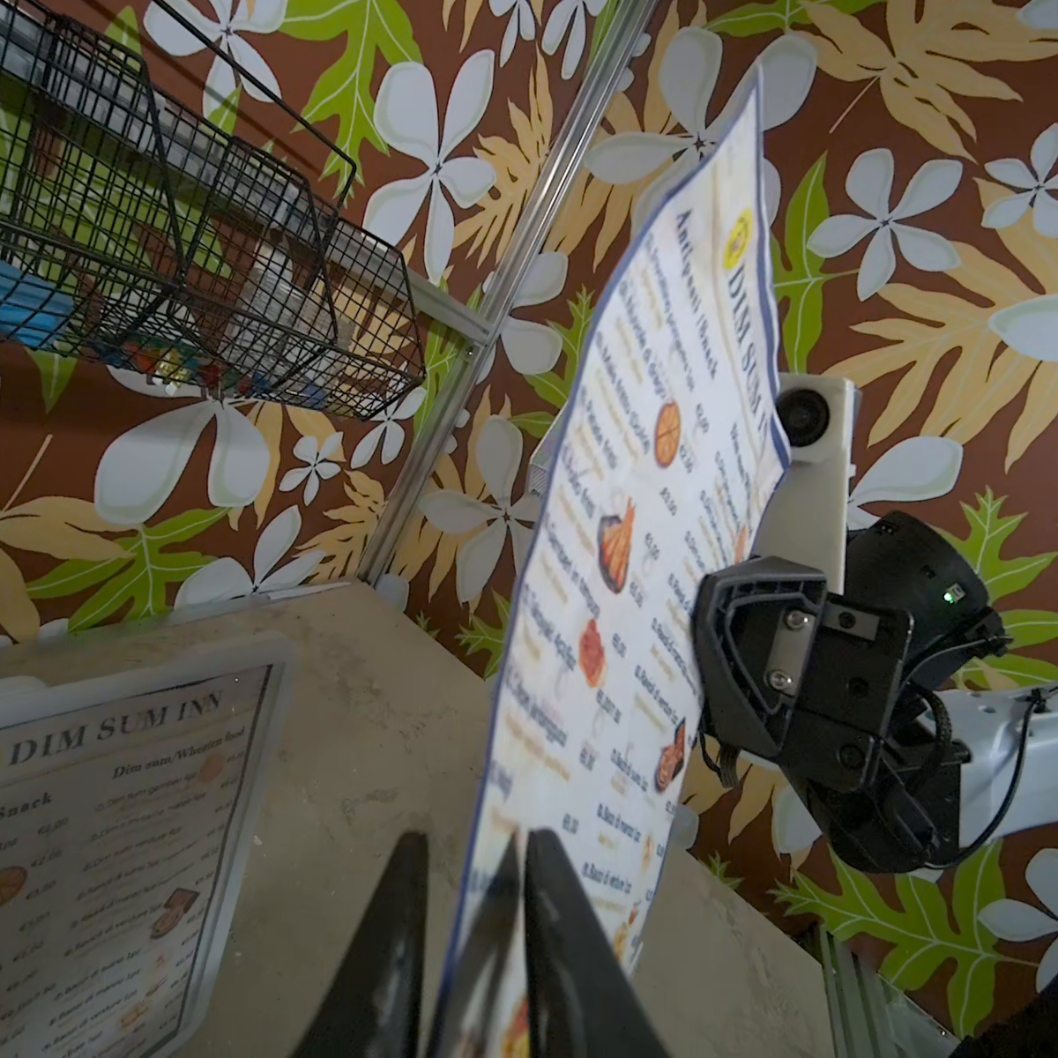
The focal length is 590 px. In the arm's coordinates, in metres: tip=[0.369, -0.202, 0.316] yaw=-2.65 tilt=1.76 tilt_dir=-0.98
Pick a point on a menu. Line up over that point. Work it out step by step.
Menu: pixel (32, 853)
Where the gripper would land: (484, 857)
Offset right in the image ~ -0.104 m
Offset up in the image ~ 0.091 m
Image right, in the arm's axes = (cos(yaw), sin(yaw)) = (cos(-2.65), sin(-2.65)) = (-0.882, -0.472)
Image up, in the arm's axes = (-sin(yaw), cos(yaw)) = (0.472, -0.882)
Move = offset right * image right + offset up * image up = -0.104 * (-0.882, -0.472) + 0.091 * (0.472, -0.882) = (0.135, -0.031) m
Target = tip + move = (0.369, -0.202) + (0.135, -0.031) = (0.504, -0.233) m
Distance to move = sqrt(0.135**2 + (-0.031)**2) = 0.139 m
Lined up before the move (within 0.02 m)? 0.139 >= 0.02, so no
